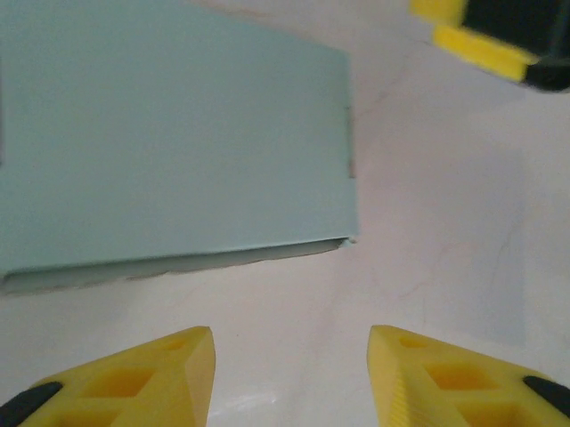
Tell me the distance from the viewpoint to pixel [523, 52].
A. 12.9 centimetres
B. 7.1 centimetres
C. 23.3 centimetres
A
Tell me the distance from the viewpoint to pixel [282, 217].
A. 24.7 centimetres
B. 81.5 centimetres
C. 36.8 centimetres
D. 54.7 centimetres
A
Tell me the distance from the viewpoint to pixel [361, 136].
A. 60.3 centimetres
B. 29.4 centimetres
B
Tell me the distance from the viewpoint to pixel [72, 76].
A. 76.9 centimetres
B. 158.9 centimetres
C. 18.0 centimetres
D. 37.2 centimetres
C
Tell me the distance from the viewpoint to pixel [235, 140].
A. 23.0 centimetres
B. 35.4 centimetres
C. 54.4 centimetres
A
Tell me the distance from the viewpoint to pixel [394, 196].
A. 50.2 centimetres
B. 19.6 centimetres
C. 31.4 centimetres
C
